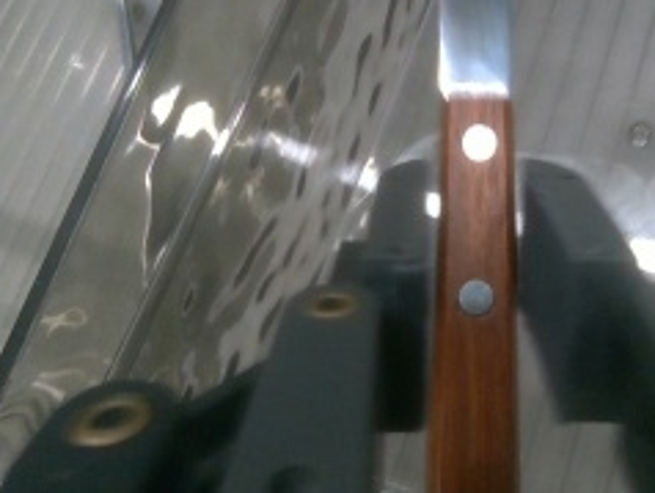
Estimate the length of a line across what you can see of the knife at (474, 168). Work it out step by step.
Physical span: about 1.0 cm
Edge pixels: (438, 168), (513, 168)
Span in the image = 513 - 438 = 75 px
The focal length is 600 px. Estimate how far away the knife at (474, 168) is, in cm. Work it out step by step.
Depth = focal length * physical span / span in the image = 600 * 1.0 / 75 = 8.0 cm
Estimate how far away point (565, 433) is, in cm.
15.3
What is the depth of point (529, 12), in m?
0.192
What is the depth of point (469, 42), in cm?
8.5
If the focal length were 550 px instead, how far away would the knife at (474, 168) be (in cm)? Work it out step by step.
Depth = focal length * physical span / span in the image = 550 * 1.0 / 75 = 7.3 cm
